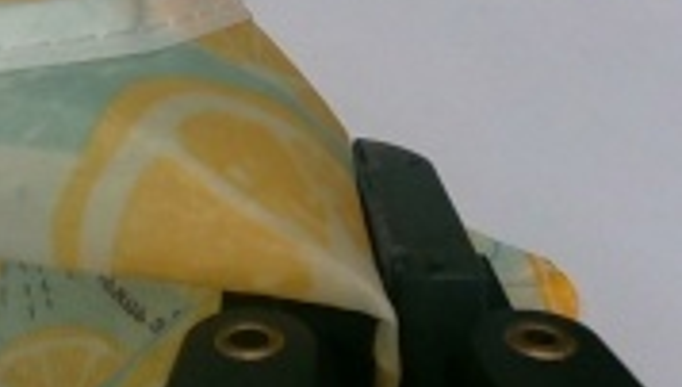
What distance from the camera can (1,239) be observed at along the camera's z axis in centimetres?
9.1

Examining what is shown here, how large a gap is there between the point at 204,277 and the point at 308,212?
0.042 feet

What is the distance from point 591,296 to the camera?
238 mm

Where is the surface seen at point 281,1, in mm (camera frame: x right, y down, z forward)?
(-19, -60, 260)

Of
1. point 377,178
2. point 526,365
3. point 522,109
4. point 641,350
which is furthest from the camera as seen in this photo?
point 522,109

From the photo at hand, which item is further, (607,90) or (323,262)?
(607,90)

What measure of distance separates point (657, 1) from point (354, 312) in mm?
247

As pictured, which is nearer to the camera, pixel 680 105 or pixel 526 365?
pixel 526 365

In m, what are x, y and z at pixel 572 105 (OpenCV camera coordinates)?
(0.072, -0.028, 0.265)

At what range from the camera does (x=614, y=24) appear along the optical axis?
0.28 metres

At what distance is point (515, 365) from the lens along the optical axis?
0.228 ft

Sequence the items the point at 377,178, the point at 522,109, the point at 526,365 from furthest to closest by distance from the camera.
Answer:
the point at 522,109
the point at 377,178
the point at 526,365

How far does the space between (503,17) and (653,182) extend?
6.9cm

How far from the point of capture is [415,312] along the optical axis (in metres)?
0.08

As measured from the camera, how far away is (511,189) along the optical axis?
248 millimetres

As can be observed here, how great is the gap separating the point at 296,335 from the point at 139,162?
28mm

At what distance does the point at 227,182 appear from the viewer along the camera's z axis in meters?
0.09

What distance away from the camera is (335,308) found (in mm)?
83

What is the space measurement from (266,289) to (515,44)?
0.21 meters

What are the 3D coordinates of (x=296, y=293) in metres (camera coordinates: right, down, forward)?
(-0.004, 0.010, 0.083)

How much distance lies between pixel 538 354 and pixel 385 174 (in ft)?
0.12

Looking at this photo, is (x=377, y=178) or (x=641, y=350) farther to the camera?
(x=641, y=350)

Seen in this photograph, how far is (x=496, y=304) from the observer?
86 mm
